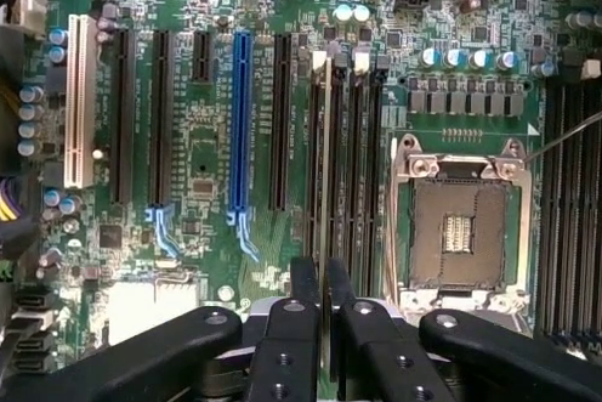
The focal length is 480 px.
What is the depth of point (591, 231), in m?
0.250
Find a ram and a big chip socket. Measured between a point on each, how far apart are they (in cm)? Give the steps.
Ram: pixel (327, 143), depth: about 24.6 cm
Big chip socket: pixel (458, 230), depth: about 24.9 cm
Offset across the image: about 8.3 cm
Depth offset = 24.9 - 24.6 = 0.3 cm
Distance = sqrt(offset across the image^2 + depth offset^2) = sqrt(8.3^2 + 0.3^2) = 8.3 cm
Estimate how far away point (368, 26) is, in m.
0.247
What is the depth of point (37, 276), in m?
0.235
